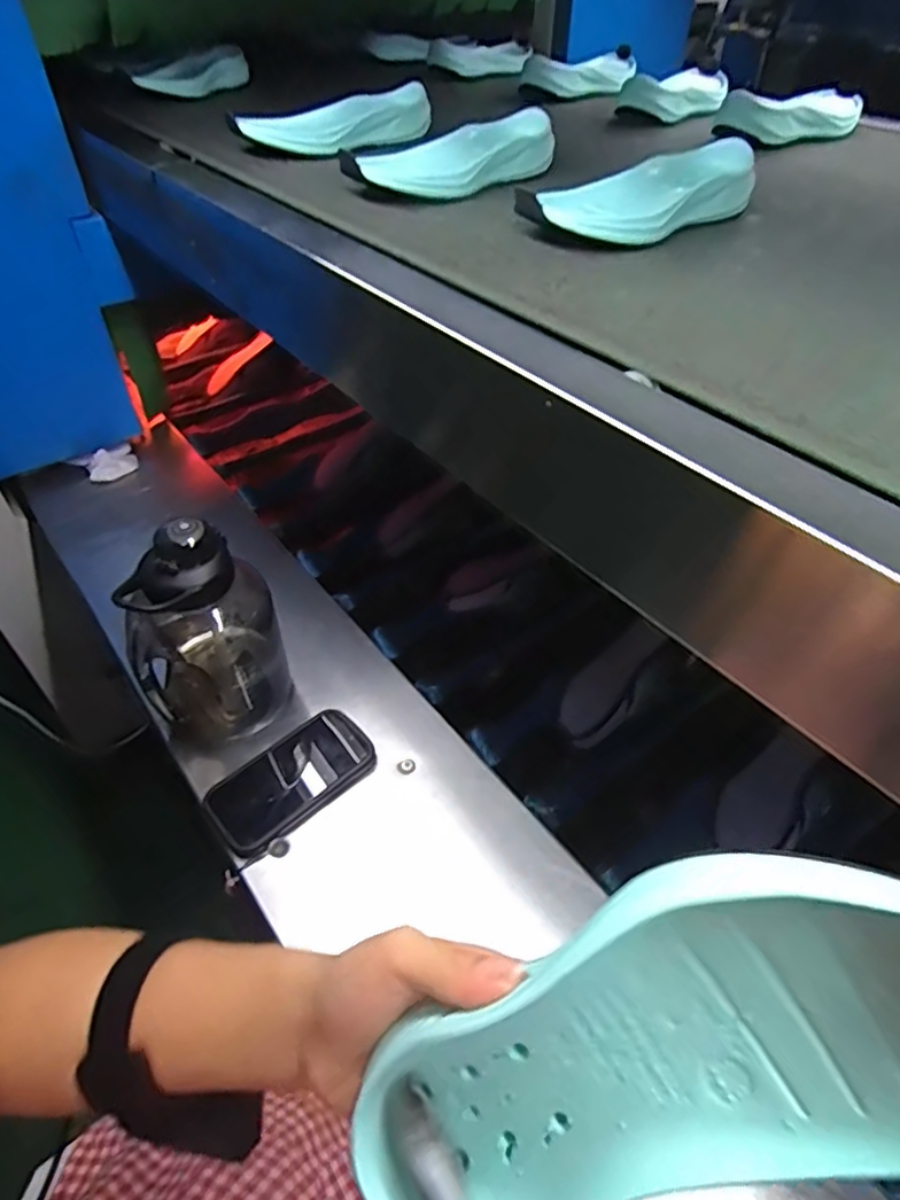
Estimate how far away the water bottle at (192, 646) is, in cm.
63.8
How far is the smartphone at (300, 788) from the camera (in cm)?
64.0
